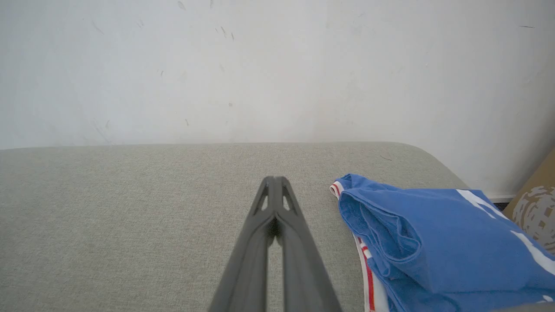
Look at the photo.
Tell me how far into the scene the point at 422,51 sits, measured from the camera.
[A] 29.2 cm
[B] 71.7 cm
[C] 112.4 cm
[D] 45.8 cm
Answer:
[D]
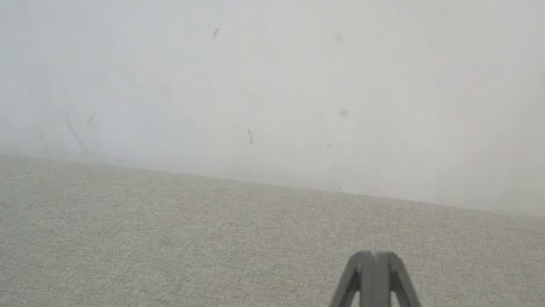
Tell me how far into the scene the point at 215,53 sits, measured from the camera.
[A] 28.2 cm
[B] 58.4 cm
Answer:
[B]
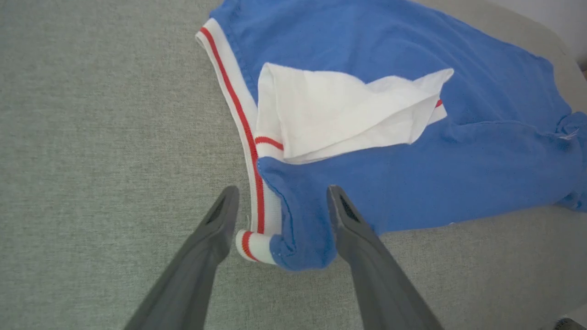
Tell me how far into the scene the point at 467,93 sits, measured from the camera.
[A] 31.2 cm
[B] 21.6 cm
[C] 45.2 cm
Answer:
[B]
